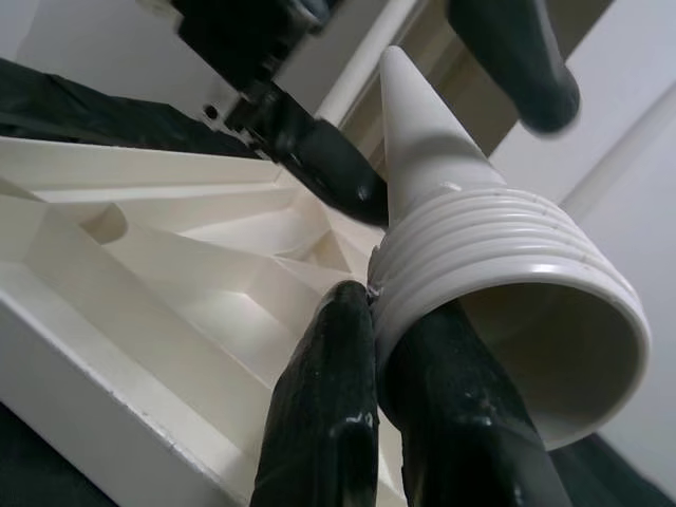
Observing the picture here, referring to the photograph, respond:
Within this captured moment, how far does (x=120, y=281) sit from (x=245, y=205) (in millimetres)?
227

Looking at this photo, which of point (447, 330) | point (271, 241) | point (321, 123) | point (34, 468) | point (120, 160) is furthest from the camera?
point (271, 241)

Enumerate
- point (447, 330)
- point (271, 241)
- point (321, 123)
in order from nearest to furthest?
1. point (447, 330)
2. point (321, 123)
3. point (271, 241)

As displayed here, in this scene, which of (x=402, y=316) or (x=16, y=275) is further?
(x=16, y=275)

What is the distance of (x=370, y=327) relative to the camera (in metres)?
0.068

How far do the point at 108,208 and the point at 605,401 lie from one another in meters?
0.237

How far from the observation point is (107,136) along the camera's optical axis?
1.218 feet

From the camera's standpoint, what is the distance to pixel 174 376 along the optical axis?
14.7cm

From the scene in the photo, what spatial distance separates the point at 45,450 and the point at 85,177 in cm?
14.7

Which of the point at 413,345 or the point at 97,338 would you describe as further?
the point at 97,338

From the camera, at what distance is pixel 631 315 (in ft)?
0.209

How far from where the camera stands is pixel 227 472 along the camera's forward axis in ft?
0.429

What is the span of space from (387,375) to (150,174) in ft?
0.804

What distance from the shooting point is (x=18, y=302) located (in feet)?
0.444

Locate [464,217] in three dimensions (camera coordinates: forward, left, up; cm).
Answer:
(7.5, -2.2, 0.5)

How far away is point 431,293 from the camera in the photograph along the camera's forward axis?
6.7cm

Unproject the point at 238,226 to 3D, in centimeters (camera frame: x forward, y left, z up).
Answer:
(36.1, 8.4, 1.7)

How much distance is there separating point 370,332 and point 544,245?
3.0 cm

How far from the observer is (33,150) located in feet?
0.643

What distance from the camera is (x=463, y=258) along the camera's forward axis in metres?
0.068

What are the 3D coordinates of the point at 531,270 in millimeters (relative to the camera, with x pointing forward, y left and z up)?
(63, -29, -4)

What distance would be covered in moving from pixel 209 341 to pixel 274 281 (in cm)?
14.0

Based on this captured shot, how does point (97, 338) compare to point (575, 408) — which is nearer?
point (575, 408)
